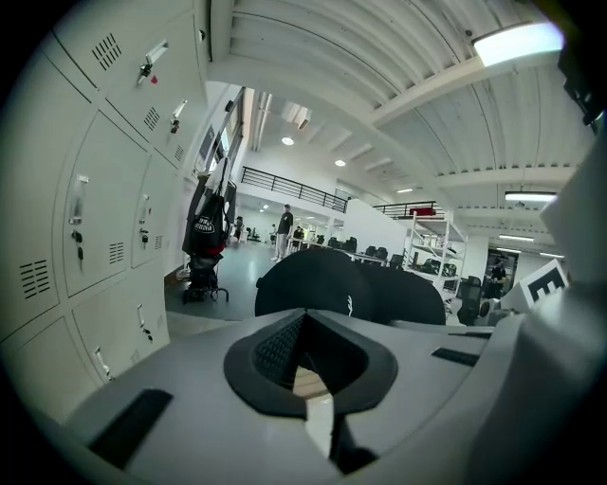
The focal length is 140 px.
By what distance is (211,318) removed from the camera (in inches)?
43.57

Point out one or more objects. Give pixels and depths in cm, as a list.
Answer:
- cap [327, 284]: 15.6 cm
- rack [210, 213]: 106.0 cm

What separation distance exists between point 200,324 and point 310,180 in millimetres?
7470

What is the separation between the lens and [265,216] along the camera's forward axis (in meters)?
7.508

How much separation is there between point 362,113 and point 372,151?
6.117 meters

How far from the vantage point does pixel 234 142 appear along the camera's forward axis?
172.30 inches

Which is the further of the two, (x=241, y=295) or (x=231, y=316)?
(x=241, y=295)

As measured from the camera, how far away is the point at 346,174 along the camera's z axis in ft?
25.342

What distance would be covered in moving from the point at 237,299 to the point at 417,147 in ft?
11.003

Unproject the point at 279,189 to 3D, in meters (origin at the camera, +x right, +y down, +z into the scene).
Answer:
(-1.207, -2.501, 6.803)

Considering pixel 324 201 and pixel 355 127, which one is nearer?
pixel 355 127

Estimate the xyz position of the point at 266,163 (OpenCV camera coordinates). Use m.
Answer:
(-1.802, -3.787, 6.422)

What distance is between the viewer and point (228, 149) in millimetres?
3953

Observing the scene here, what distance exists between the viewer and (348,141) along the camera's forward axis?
5.842m

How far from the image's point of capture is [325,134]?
18.906 feet

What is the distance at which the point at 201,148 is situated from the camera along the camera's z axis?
4.724 feet

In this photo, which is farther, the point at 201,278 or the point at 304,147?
the point at 304,147

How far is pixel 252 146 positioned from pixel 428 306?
781.2 cm
